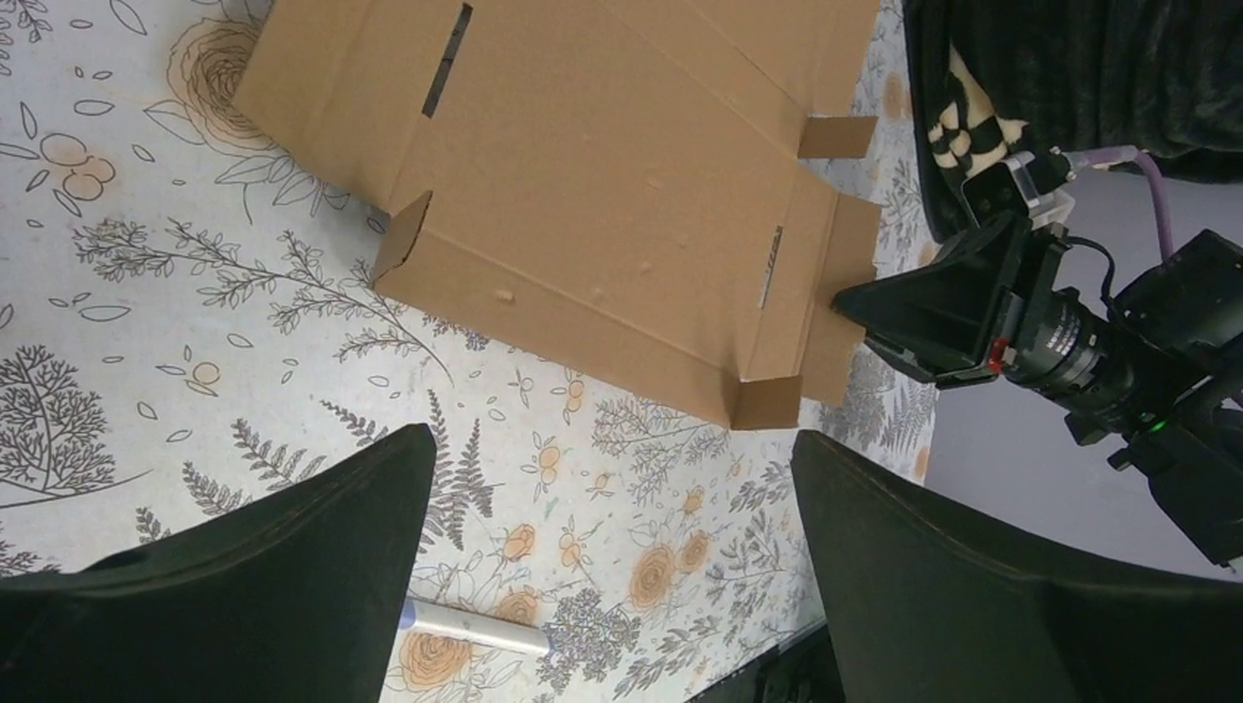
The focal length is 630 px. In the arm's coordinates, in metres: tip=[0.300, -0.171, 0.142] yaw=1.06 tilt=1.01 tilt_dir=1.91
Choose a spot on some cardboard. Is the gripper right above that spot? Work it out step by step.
Cardboard: pixel (567, 132)
Where the gripper would land: (363, 362)
Gap right in the image: about 0.080 m
Gap up in the image: about 0.091 m
Image right, in the arm's axes = (cos(yaw), sin(yaw)) = (cos(1.06), sin(1.06)) = (0.489, 0.872)
Image up, in the arm's axes = (-sin(yaw), cos(yaw)) = (-0.872, 0.489)
Move = gap right * image right + gap up * image up = 0.080 * (0.489, 0.872) + 0.091 * (-0.872, 0.489) = (-0.040, 0.114) m
Goal = tip + move = (0.300, -0.171) + (-0.040, 0.114) = (0.260, -0.057) m
Length of the move = sqrt((-0.040)^2 + 0.114^2) = 0.121 m
Lined up (within 0.02 m)? 0.121 >= 0.02, so no
